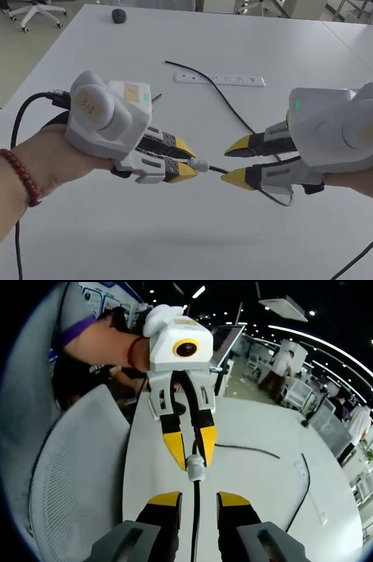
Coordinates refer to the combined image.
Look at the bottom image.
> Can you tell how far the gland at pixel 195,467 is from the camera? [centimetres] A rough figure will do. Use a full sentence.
Along the camera's viewing axis, the gland at pixel 195,467 is 14cm out.
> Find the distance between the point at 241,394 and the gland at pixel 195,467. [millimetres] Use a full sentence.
The straight-line distance between the point at 241,394 and the gland at pixel 195,467 is 3059mm.
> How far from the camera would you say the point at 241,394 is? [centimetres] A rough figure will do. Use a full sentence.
Measured from the camera, the point at 241,394 is 283cm away.
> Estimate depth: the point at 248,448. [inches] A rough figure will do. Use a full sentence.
From the viewpoint of this photo, the point at 248,448 is 16in away.
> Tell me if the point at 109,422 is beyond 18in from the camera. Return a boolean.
False
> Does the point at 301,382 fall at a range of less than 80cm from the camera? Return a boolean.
False
